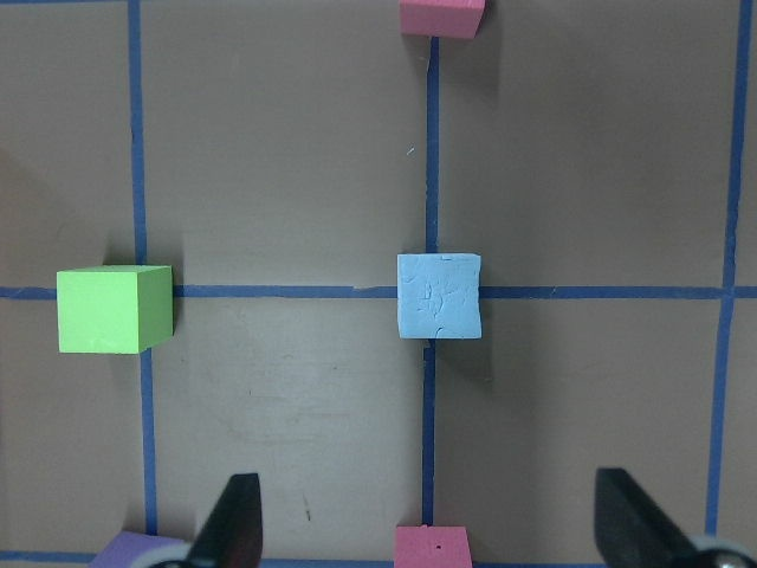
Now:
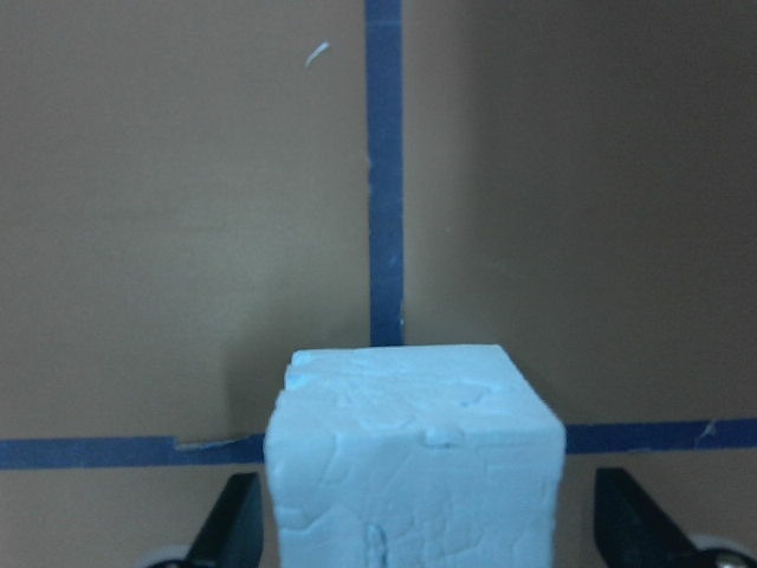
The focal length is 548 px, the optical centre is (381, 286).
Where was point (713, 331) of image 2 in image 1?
[553, 251]
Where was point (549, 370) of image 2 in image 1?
[491, 264]
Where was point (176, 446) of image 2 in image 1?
[353, 289]
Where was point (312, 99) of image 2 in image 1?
[408, 167]
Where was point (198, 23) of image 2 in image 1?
[371, 142]
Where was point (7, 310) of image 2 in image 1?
[299, 237]
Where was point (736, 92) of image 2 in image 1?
[555, 165]
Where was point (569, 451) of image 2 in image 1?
[500, 297]
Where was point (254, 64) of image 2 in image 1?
[389, 155]
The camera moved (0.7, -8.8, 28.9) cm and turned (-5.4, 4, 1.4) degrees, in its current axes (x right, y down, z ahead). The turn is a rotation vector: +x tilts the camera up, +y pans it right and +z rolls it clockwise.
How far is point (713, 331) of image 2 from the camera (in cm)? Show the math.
Same point in image 1: (553, 251)
Lens distortion: small
Without the rotation = (553, 251) rotated by (5.4, -4, -1.4) degrees = (512, 196)
Disparity in x = 512 - 713 = -201 px
Pixels from centre = 512 - 381 = 131 px
Depth = (focal length * move right - pixels from centre * move ahead) / disparity = (548 * 0.7 - 131 * 28.9) / (-201) = (383.6 - 3785.9) / (-201) = -3402.3 / (-201) = 16.9 cm
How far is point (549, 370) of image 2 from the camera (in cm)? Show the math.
Same point in image 1: (491, 264)
Lens distortion: small
Without the rotation = (491, 264) rotated by (5.4, -4, -1.4) degrees = (451, 210)
Disparity in y = 210 - 370 = -160 px
Pixels from centre = 210 - 286 = -76 px
Depth = (focal length * move down - pixels from centre * move ahead) / disparity = (548 * (-8.8) - (-76) * 28.9) / (-160) = (-4822.4 - (-2196.4)) / (-160) = -2626 / (-160) = 16.4 cm
